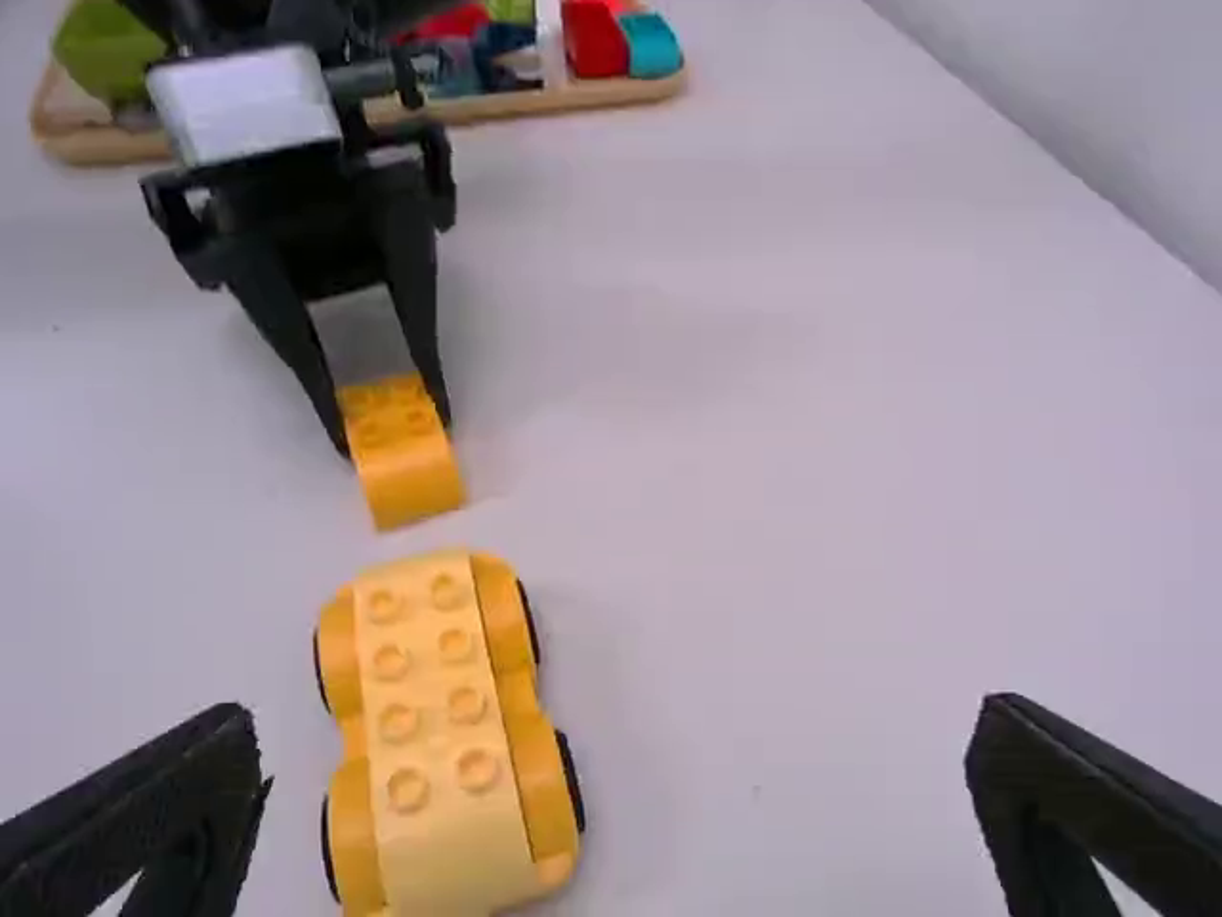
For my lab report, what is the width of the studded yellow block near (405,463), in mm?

31 mm.

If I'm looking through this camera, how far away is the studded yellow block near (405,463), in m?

0.252 m.

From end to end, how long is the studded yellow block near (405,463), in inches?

2.1 in.

